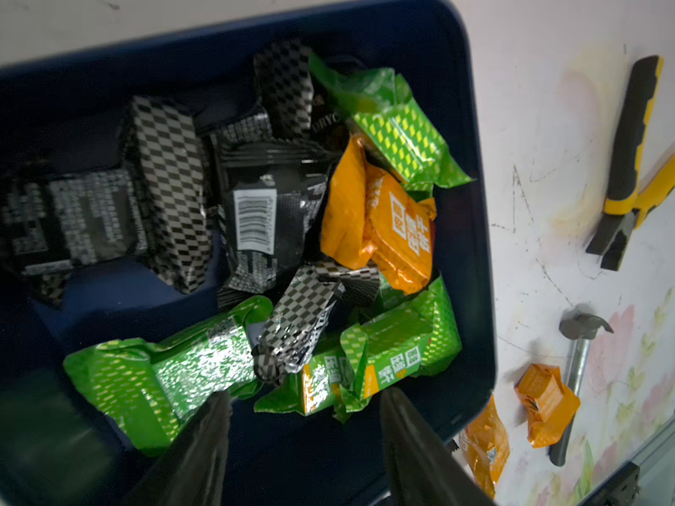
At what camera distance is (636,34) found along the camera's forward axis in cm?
27.2

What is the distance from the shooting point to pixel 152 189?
94 millimetres

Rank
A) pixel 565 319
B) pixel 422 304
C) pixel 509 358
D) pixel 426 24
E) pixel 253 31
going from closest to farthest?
pixel 253 31
pixel 426 24
pixel 422 304
pixel 509 358
pixel 565 319

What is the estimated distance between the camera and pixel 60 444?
9.0 cm

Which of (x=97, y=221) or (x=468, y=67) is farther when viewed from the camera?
(x=468, y=67)

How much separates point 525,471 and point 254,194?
42.0 cm

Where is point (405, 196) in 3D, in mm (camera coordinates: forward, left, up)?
(133, -30, 24)

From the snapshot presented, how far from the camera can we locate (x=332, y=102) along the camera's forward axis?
4.20 inches

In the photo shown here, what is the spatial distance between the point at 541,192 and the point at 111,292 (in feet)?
1.004

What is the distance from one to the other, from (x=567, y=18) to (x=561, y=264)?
0.615 ft

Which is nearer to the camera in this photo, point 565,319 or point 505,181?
point 505,181

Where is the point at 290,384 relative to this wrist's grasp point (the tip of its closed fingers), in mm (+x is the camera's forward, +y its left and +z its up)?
(58, 16, -18)

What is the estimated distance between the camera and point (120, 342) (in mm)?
109

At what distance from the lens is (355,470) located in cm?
15.0

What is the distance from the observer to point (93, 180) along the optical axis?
0.284 ft

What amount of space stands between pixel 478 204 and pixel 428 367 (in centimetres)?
9.5

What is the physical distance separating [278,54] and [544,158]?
0.239m

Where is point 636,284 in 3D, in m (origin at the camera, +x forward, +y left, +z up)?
(0.378, -0.348, -0.035)

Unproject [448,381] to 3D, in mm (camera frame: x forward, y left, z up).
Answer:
(182, -65, -72)

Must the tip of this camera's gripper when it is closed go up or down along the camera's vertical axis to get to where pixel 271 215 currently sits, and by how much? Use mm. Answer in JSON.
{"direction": "up", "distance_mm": 61}

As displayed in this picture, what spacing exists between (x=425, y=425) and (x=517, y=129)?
22.1 cm

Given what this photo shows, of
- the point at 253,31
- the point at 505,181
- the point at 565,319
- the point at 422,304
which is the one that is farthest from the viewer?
the point at 565,319

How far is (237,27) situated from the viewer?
0.231ft

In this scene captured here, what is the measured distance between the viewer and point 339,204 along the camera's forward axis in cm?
11.0

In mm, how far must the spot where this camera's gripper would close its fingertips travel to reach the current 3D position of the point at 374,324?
63

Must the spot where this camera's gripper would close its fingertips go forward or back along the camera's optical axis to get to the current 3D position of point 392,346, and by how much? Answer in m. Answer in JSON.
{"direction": "forward", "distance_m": 0.047}

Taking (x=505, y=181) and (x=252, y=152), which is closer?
(x=252, y=152)
